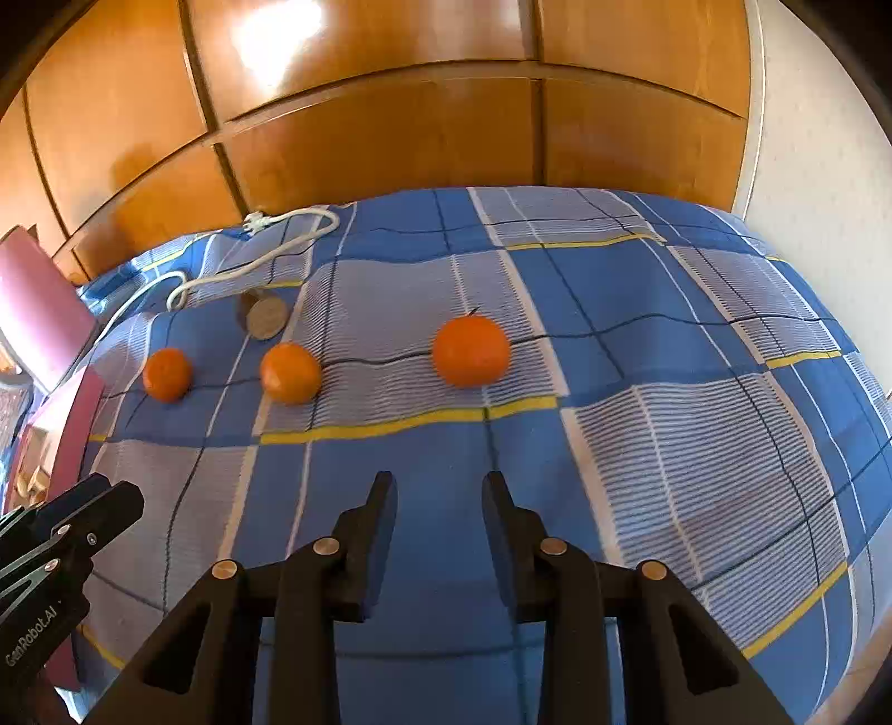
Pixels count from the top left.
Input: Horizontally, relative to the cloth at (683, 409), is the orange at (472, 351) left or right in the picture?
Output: left
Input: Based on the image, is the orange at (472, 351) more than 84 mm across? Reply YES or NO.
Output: NO
